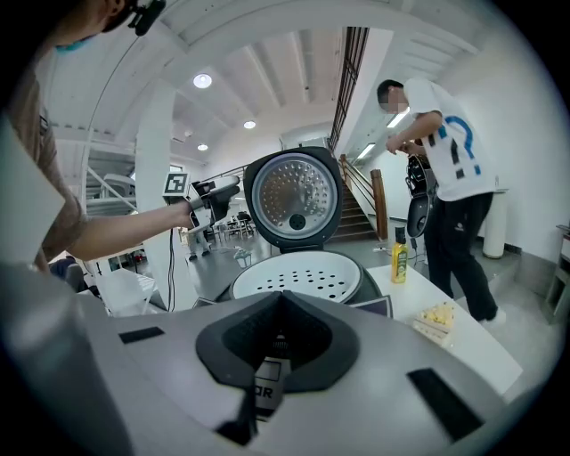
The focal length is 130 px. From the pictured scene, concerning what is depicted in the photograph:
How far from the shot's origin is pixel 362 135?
2.967m

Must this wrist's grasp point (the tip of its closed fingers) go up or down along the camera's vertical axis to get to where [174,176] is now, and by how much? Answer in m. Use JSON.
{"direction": "up", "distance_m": 0.172}

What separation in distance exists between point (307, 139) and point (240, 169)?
4.253 meters

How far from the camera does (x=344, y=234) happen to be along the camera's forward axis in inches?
103.21

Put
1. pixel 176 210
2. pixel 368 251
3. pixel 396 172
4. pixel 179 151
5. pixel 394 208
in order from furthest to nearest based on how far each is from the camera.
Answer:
pixel 179 151
pixel 394 208
pixel 396 172
pixel 368 251
pixel 176 210

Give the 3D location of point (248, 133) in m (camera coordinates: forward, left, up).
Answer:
(6.495, 2.027, 5.215)

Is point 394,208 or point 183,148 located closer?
point 394,208

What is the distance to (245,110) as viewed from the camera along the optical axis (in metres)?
5.346

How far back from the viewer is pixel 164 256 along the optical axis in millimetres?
846

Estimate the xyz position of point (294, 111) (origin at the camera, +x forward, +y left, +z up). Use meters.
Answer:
(5.744, -0.476, 5.981)

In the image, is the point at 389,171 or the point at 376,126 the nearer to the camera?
the point at 376,126

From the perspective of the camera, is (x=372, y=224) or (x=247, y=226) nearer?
(x=372, y=224)

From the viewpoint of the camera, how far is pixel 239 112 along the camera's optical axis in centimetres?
535.8

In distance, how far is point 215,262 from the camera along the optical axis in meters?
2.895

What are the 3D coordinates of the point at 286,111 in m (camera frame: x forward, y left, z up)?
(5.813, -0.059, 6.044)

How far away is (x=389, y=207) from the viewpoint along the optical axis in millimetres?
3767

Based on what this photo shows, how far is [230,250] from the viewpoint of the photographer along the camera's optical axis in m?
3.746

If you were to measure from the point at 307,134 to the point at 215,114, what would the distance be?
191.70 inches

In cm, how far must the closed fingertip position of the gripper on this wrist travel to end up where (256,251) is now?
316.9

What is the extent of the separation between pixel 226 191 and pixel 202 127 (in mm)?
8156

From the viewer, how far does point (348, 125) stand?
2561 mm

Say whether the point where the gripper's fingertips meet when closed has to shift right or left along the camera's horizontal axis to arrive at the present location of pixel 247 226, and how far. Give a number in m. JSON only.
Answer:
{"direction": "left", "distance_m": 1.649}

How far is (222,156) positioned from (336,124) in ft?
21.142

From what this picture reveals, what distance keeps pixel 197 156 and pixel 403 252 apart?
9638 millimetres

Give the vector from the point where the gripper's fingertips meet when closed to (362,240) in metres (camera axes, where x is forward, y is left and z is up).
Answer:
(2.293, -1.522, -0.214)

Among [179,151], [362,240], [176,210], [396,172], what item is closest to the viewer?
[176,210]

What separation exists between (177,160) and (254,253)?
7.258m
